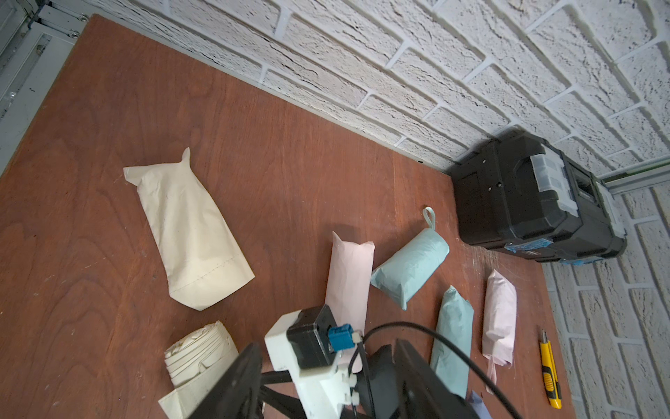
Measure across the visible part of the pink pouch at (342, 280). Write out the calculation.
Actual size: about 6.1 cm
Opposite edges: (328, 279), (369, 284)
Size in the image = sqrt((369 - 328)^2 + (284 - 279)^2) = 41 px
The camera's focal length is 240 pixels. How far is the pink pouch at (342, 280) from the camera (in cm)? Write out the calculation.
Depth = focal length * actual size / size in the image = 240 * 6.1 / 41 = 35.7 cm
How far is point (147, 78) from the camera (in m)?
0.320
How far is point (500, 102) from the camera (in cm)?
44.3
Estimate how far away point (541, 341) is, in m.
0.592
